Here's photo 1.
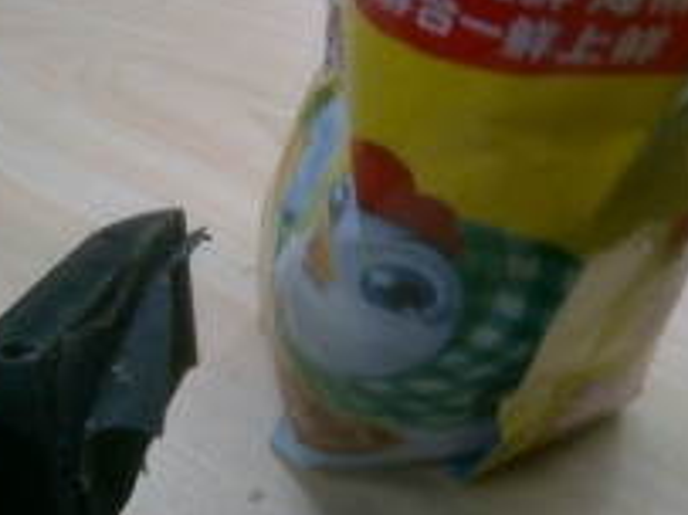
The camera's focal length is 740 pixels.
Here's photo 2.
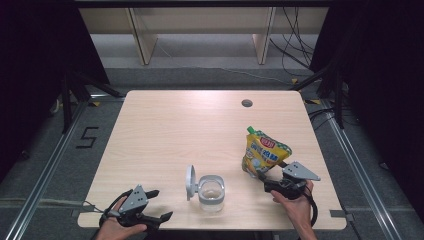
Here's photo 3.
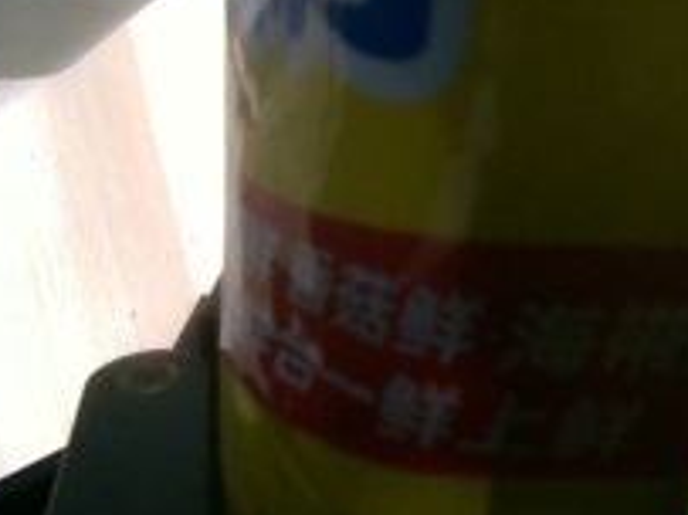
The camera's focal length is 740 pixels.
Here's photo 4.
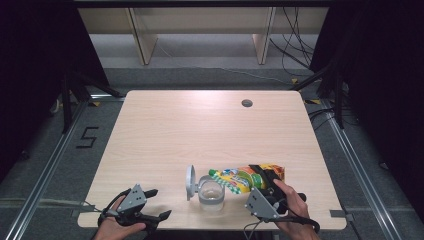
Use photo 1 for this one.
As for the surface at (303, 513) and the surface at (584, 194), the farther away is the surface at (303, 513).
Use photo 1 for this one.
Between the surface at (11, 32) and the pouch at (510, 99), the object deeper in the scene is the surface at (11, 32).
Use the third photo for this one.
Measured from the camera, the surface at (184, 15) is twelve inches away.
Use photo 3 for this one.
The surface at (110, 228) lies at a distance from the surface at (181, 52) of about three inches.
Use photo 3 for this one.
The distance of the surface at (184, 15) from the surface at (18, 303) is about six inches.
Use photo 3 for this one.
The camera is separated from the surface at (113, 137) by ten inches.
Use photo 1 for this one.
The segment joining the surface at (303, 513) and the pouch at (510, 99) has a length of four inches.
